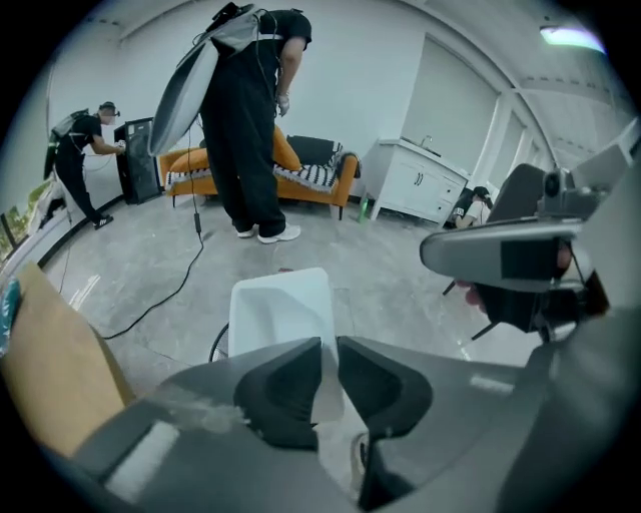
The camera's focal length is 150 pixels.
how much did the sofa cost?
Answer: i can't tell the sofa's price from a photo.
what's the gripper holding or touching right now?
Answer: a white plastic-looking object
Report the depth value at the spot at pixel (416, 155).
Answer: 40.1 inches
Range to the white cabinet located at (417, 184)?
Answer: 47.0 inches
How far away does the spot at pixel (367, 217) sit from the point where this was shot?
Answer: 57.2 inches
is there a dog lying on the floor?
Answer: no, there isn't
